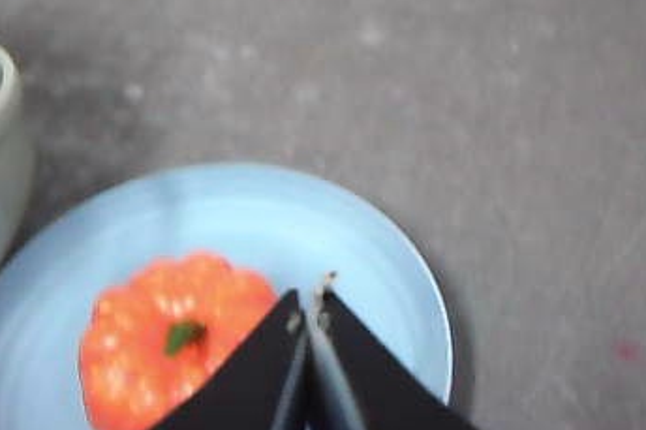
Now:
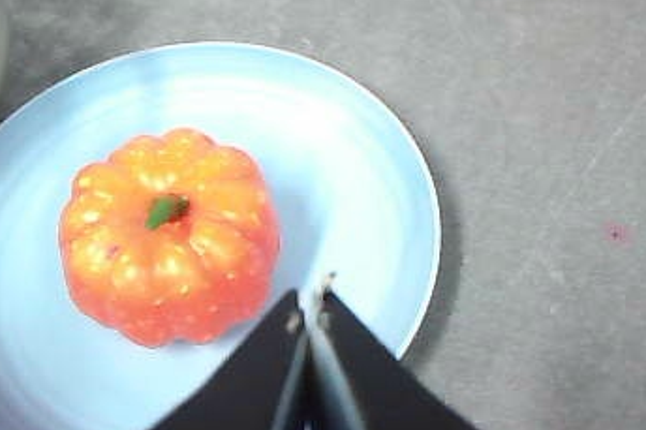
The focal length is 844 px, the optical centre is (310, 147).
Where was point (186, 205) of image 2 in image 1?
[204, 331]
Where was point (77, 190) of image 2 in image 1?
[98, 315]
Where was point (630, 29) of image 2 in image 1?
[631, 148]
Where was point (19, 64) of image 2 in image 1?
[43, 186]
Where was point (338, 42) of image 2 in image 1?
[349, 162]
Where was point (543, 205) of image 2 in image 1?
[553, 324]
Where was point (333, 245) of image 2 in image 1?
hidden
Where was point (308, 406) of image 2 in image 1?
on the gripper
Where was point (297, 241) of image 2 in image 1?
hidden
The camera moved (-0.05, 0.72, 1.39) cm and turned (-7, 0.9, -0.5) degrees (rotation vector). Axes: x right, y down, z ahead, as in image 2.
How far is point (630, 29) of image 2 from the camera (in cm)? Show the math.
Match in image 1: (631, 148)
Lens distortion: small
Without the rotation = (631, 148) rotated by (7, -0.9, 0.5) degrees = (619, 47)
Parallax in y = 47 - 29 = 18 px
Pixels from centre = 47 - 147 = -100 px
Depth = (focal length · move down - pixels from centre · move ahead) / parallax = (844 · 0.72 - (-100) · 1.39) / 18 = (607.68 - (-139)) / 18 = 746.68 / 18 = 41.5 cm
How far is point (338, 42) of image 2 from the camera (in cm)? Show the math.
Match in image 1: (349, 162)
Lens distortion: small
Without the rotation = (349, 162) rotated by (7, -0.9, 0.5) degrees = (336, 59)
Parallax in y = 59 - 42 = 17 px
Pixels from centre = 59 - 147 = -88 px
Depth = (focal length · move down - pixels from centre · move ahead) / parallax = (844 · 0.72 - (-88) · 1.39) / 17 = (607.68 - (-122.32)) / 17 = 730 / 17 = 42.9 cm
